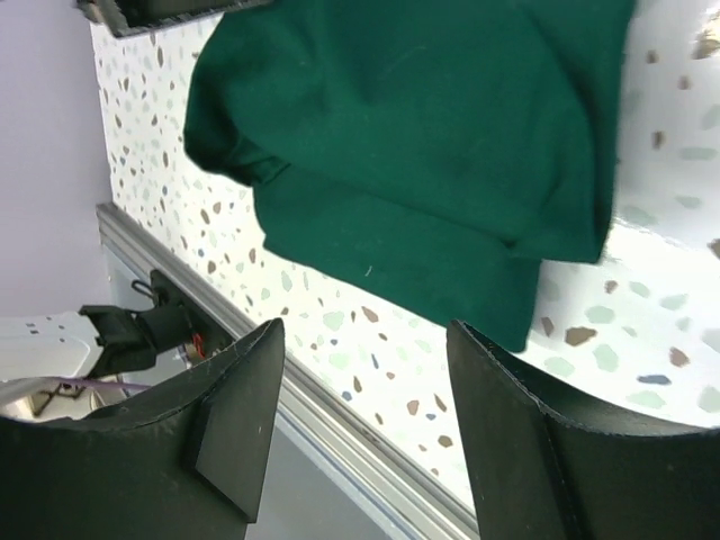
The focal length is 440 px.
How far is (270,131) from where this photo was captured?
0.304 meters

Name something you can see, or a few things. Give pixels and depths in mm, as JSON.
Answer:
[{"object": "cloth", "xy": [429, 135], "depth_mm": 224}, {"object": "rail", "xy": [338, 428], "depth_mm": 483}]

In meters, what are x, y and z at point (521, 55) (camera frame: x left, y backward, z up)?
(-0.069, -0.198, 0.100)

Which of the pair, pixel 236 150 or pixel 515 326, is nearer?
pixel 515 326

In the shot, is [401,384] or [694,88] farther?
[401,384]

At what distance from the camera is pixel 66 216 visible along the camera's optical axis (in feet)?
2.369

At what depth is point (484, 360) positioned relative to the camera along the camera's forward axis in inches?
4.14

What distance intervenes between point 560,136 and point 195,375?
174mm

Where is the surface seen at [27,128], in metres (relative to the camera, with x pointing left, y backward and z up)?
(0.484, -0.619, 0.210)

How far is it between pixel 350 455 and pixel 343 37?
15.91 inches

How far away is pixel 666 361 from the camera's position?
9.76 inches

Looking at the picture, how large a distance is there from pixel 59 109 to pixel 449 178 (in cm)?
67.0

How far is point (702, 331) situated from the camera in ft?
0.760

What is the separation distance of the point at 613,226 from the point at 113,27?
0.948 ft

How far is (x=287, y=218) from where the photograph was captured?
34.2 centimetres

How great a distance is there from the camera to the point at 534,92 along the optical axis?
19.4 cm

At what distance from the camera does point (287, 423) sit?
546mm

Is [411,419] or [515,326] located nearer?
[515,326]
